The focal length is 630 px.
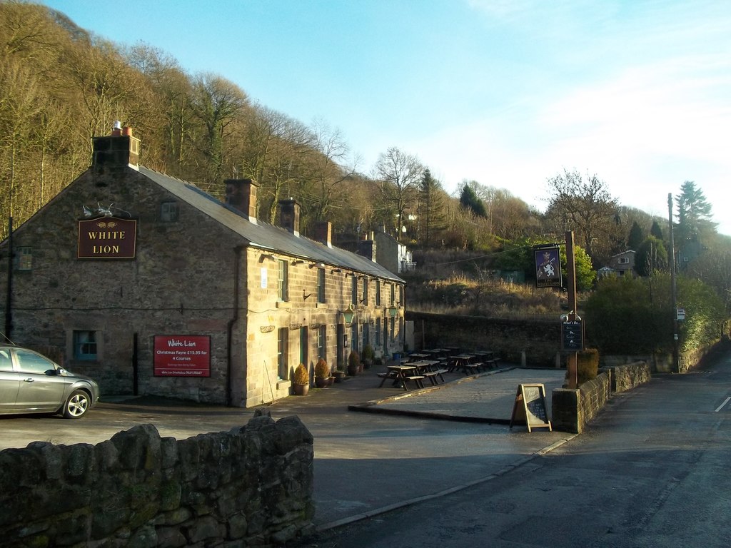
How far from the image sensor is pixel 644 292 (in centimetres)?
3619

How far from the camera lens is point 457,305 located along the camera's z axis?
4953 cm

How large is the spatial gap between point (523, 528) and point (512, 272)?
50.1 m

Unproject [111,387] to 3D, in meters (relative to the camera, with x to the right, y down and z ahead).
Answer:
(-7.96, 3.56, 19.70)

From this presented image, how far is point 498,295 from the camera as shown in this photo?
48.7 m

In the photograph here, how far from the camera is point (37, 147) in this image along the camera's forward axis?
2764 cm

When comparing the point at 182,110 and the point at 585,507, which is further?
the point at 182,110

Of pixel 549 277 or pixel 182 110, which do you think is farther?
pixel 182 110

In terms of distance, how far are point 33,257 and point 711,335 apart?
41.3 m

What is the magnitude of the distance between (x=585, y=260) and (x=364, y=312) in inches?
947

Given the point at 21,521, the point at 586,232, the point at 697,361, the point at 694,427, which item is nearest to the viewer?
the point at 21,521

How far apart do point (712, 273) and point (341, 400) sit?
47.2m

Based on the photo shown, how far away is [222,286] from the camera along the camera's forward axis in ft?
63.5

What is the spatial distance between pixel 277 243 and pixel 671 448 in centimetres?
1385

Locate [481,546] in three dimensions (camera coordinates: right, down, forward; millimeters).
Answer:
(1204, 2827, 6539)

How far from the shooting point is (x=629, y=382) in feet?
84.9

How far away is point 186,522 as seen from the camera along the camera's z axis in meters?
5.53

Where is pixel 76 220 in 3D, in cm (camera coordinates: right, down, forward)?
(-932, -172, 2033)

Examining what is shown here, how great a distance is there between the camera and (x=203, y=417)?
54.8 ft

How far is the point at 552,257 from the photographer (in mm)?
16984

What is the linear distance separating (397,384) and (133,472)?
2031 cm

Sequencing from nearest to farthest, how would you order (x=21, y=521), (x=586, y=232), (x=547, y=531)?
(x=21, y=521), (x=547, y=531), (x=586, y=232)

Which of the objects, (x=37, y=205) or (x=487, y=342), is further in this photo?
(x=487, y=342)
